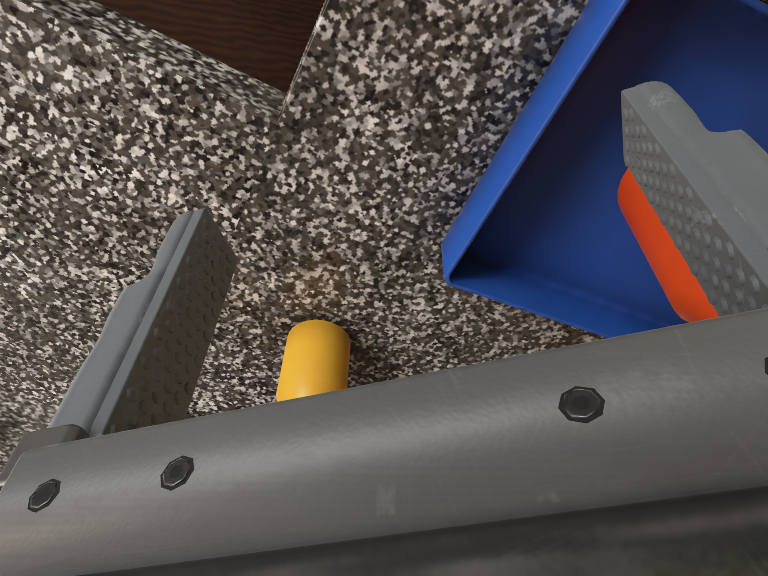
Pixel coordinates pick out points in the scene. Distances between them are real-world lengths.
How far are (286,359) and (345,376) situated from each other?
0.057m

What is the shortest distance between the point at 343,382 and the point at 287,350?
0.064 m

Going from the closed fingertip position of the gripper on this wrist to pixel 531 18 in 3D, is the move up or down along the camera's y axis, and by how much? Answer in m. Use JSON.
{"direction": "up", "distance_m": 0.150}

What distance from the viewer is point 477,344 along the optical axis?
58.1 centimetres

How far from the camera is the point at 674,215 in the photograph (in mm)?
115

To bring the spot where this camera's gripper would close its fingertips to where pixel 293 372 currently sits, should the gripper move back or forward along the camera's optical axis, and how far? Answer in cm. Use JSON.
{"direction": "forward", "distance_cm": 35.0}

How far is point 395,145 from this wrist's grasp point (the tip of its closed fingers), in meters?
0.293

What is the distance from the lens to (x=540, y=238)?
1.590 feet

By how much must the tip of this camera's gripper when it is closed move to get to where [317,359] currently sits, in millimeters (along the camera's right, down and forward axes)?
(-66, 93, 357)

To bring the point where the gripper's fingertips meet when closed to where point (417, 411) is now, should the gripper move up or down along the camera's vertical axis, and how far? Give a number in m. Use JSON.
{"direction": "down", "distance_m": 0.043}

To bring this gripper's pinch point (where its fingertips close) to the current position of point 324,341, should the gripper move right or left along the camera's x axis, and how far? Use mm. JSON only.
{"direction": "left", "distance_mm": 62}

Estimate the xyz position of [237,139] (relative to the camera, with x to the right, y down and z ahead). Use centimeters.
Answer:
(-11.3, -11.4, 43.2)

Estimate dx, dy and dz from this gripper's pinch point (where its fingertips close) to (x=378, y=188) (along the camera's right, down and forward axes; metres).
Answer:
(-0.011, -0.053, 0.307)

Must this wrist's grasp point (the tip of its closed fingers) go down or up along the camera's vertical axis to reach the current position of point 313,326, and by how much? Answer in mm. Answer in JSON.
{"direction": "down", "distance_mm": 65}

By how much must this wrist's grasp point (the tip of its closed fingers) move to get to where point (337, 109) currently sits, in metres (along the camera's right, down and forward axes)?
(-0.040, -0.104, 0.263)

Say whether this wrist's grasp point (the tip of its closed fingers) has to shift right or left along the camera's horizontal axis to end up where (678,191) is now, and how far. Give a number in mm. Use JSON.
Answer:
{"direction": "right", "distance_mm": 50}

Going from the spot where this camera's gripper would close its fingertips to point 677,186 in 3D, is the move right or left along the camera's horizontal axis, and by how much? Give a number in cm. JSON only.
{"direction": "right", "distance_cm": 5.0}

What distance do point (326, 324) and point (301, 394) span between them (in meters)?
0.080

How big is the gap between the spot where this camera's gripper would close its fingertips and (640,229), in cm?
25.2

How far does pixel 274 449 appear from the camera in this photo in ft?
0.229
